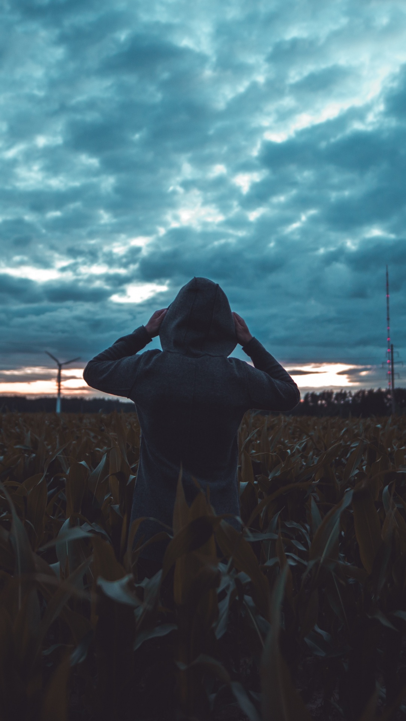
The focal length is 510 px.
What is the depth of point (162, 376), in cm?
187.0
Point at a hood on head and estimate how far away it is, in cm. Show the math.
Location: (199, 322)
Endpoints: (191, 355), (209, 280)
Size in pixels = √((209 - 191)² + (355 - 280)²) = 77 px
Actual size ≈ 29.3 cm
Distance = focal length × actual size / size in pixels = 510 × 29.3 / 77 = 194.1 cm
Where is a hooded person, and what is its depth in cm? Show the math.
Location: (189, 401)
Endpoints: (161, 558), (206, 279)
Size in pixels = √((206 - 161)² + (558 - 279)²) = 283 px
Actual size ≈ 106.7 cm
Distance = focal length × actual size / size in pixels = 510 × 106.7 / 283 = 192.3 cm
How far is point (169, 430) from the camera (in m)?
1.899
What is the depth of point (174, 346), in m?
1.951
